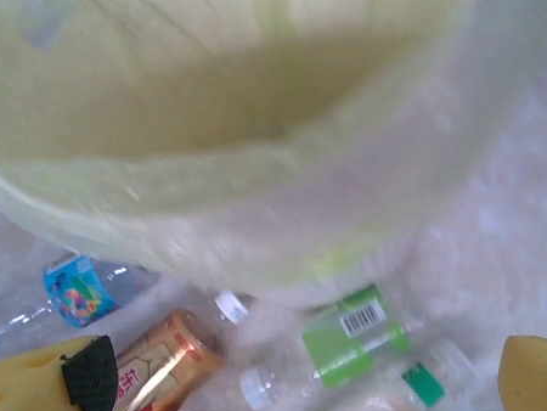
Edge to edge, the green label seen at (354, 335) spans 0.069 m.
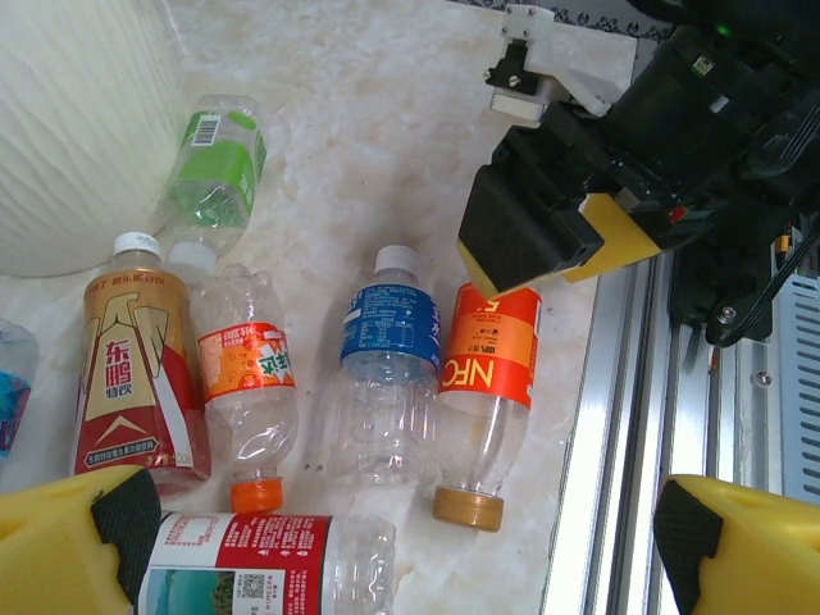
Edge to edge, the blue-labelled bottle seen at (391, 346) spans 0.061 m.
